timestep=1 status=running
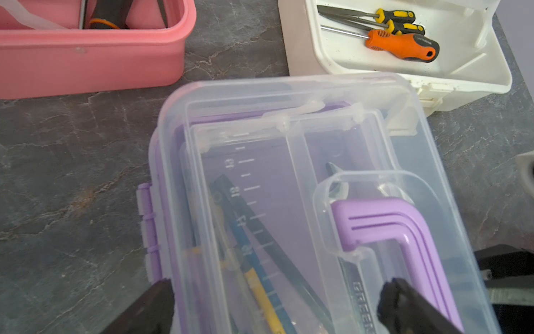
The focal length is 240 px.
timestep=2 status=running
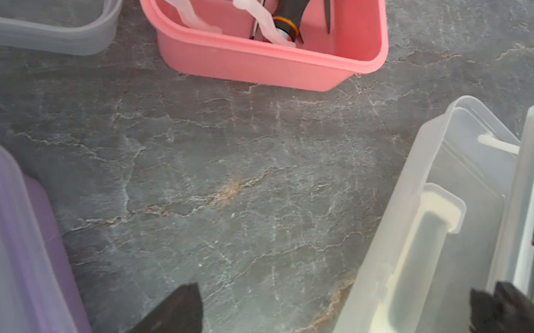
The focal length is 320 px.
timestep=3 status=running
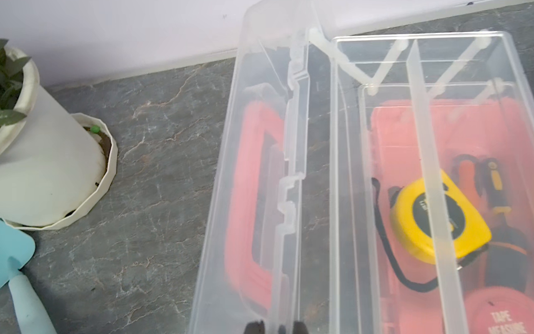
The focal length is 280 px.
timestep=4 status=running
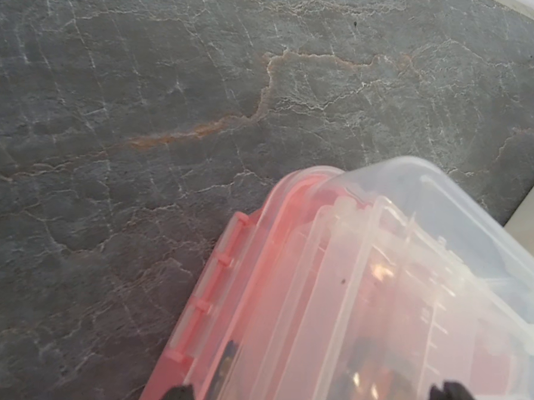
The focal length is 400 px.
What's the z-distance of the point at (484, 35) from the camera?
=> I'd estimate 40.4 cm.
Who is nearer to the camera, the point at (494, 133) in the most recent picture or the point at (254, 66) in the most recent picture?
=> the point at (254, 66) in the most recent picture
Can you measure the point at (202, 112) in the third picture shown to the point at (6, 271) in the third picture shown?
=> Roughly 30.7 cm in a straight line.
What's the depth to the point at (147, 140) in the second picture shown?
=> That's 23.8 cm.
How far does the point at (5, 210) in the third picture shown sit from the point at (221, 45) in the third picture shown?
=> ~35.4 cm
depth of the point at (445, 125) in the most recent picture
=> Looks like 33.5 cm.
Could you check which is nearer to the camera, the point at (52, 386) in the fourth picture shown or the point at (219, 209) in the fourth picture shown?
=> The closer one is the point at (52, 386) in the fourth picture shown.
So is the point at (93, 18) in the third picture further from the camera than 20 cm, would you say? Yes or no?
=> yes
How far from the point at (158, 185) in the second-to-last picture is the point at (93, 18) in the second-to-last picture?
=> approx 26.0 cm
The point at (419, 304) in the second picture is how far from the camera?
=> 27.8 cm from the camera.
